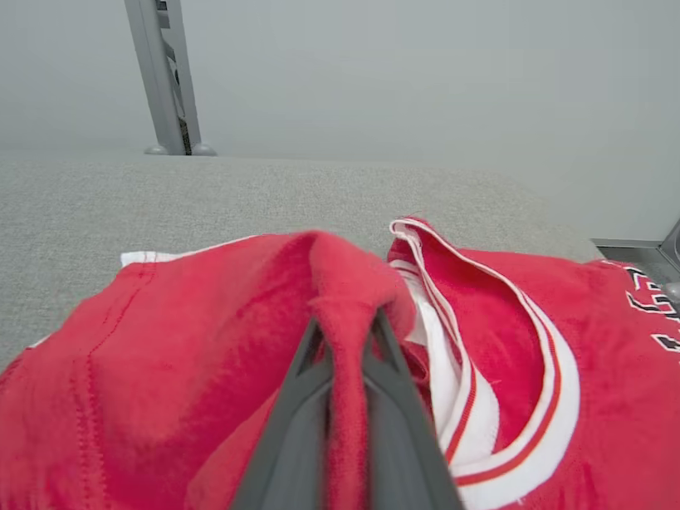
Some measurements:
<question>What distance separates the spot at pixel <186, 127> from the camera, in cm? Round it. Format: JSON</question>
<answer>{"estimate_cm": 66}</answer>
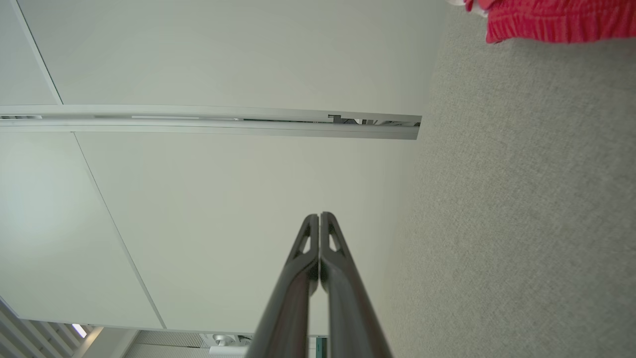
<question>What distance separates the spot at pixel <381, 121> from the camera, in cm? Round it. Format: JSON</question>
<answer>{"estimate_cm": 68}</answer>
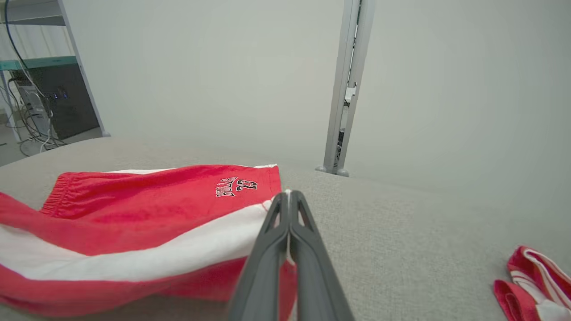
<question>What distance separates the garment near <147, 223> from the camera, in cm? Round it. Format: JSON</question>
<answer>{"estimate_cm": 26}</answer>
